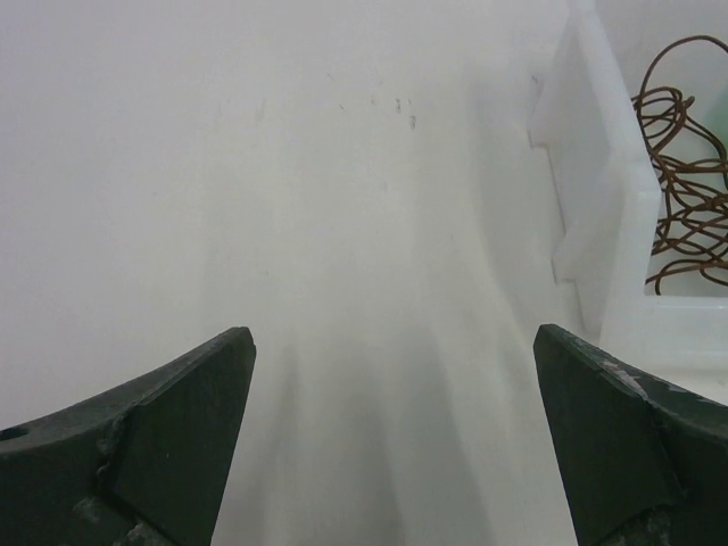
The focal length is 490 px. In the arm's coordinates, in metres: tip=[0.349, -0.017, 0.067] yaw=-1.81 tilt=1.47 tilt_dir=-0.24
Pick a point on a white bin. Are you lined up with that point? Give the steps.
White bin: at (700, 327)
Spot straight below the gripper: (394, 401)
Offset right in the picture ~ 0.112 m
Offset up in the picture ~ 0.015 m
Picture right, in the arm's axes = (cos(yaw), sin(yaw)) = (cos(-1.81), sin(-1.81)) = (-0.237, -0.972)
Picture up, in the arm's axes = (-sin(yaw), cos(yaw)) = (0.972, -0.237)
Move = offset right * picture right + offset up * picture up = 0.112 * (-0.237, -0.972) + 0.015 * (0.972, -0.237) = (-0.012, -0.112) m
Goal = tip + move = (0.349, -0.017) + (-0.012, -0.112) = (0.337, -0.129) m
Distance to move = sqrt((-0.012)**2 + (-0.112)**2) = 0.113 m
Lined up (within 0.02 m)? 0.113 >= 0.02, so no
